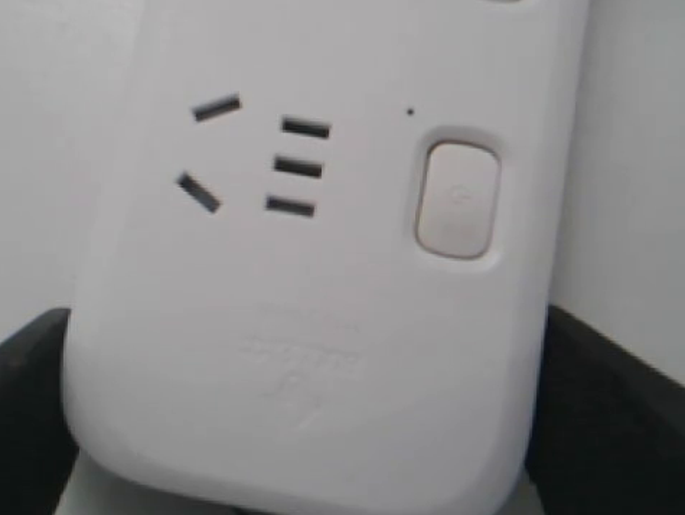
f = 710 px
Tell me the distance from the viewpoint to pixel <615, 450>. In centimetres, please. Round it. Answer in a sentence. The range from the camera to pixel <615, 450> is 10 cm.
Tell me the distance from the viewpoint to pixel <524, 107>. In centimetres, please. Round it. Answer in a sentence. The range from the camera to pixel <524, 107> is 11 cm.
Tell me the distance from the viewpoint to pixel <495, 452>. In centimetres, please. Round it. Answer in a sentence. The range from the camera to pixel <495, 452> is 10 cm.
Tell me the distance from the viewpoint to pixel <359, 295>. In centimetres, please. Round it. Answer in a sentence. The range from the camera to pixel <359, 295> is 10 cm.
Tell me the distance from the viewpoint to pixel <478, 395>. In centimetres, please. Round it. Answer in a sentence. The range from the camera to pixel <478, 395> is 10 cm.
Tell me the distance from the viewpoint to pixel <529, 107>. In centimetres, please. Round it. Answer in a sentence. The range from the camera to pixel <529, 107> is 11 cm.
